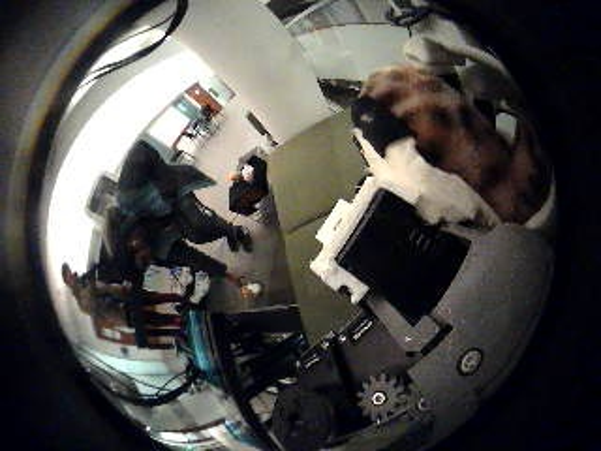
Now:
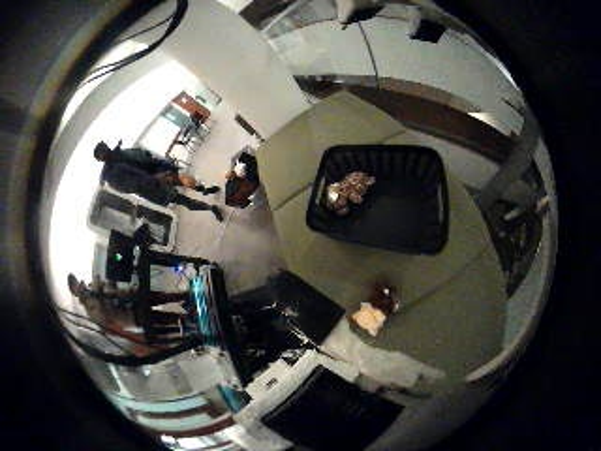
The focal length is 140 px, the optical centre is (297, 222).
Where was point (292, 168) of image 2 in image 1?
[309, 186]
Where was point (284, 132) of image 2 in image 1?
[302, 140]
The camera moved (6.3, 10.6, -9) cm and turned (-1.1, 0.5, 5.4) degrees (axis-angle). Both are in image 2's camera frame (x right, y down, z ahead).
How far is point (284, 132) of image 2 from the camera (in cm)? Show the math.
In image 1: (302, 140)
Lens distortion: too large to triangulate
Depth ~ 85.5 cm
